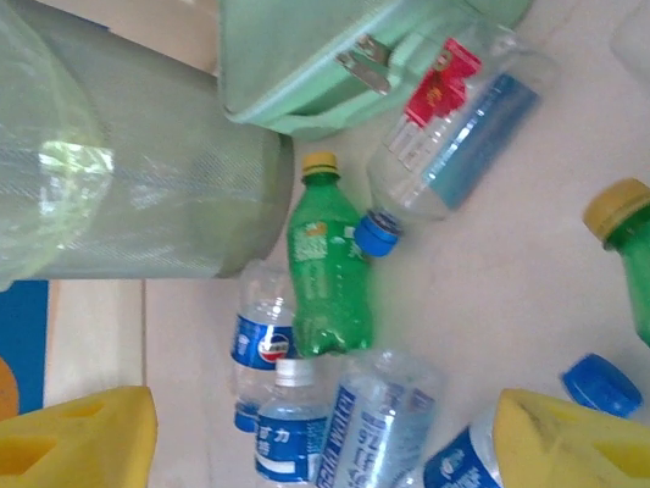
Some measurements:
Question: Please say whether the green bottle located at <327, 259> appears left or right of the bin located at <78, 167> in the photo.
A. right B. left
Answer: A. right

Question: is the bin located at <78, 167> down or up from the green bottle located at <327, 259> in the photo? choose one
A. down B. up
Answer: B. up

